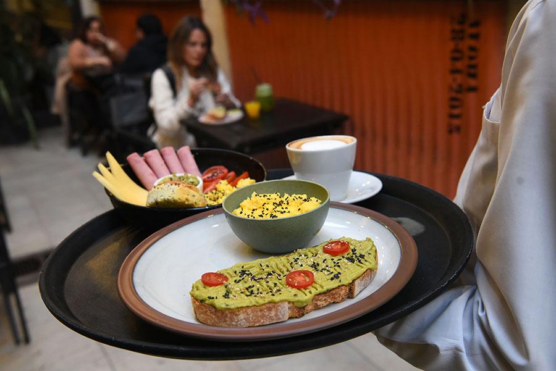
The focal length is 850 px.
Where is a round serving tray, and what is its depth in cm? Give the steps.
Pixel: (119, 327)
Opposite edges: (45, 302), (471, 250)
Apparent span = sqrt((471 - 45)**2 + (302 - 250)**2) = 429 px
Actual span ~ 39.1 cm
Distance = focal length * actual span / apparent span = 850 * 39.1 / 429 = 77.5 cm
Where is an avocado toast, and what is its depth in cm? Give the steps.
Pixel: (284, 283)
Opposite edges: (193, 309), (377, 259)
Apparent span = sqrt((377 - 193)**2 + (309 - 259)**2) = 191 px
Actual span ~ 16.1 cm
Distance = focal length * actual span / apparent span = 850 * 16.1 / 191 = 71.6 cm
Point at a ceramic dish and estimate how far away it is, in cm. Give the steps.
Pixel: (222, 249)
Opposite edges: (118, 281), (414, 259)
Apparent span = sqrt((414 - 118)**2 + (281 - 259)**2) = 297 px
Actual span ~ 27.0 cm
Distance = focal length * actual span / apparent span = 850 * 27.0 / 297 = 77.3 cm
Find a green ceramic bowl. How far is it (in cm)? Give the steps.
Pixel: (278, 226)
Opposite edges: (228, 223), (327, 212)
Apparent span = sqrt((327 - 228)**2 + (223 - 212)**2) = 100 px
Actual span ~ 9.2 cm
Distance = focal length * actual span / apparent span = 850 * 9.2 / 100 = 78.2 cm
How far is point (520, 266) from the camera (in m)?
0.70
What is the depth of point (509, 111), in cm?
71.2
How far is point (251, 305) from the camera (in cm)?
68.9
